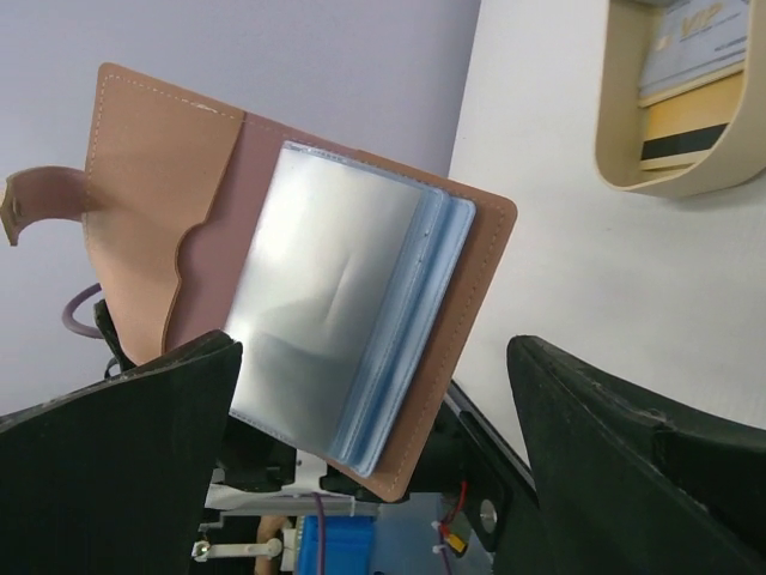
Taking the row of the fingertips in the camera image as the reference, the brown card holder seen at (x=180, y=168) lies above it.
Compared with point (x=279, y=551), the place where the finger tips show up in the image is higher.
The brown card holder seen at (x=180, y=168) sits 4 in from the gripper's fingertips.
